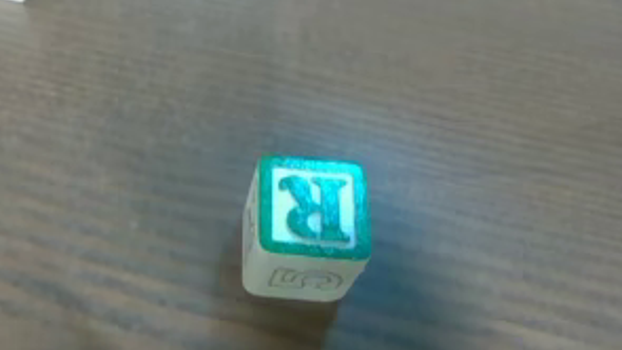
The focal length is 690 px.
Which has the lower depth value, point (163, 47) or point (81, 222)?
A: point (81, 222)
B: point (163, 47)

A

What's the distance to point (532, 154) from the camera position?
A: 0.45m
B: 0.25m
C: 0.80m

B

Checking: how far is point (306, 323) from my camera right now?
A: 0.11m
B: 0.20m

B

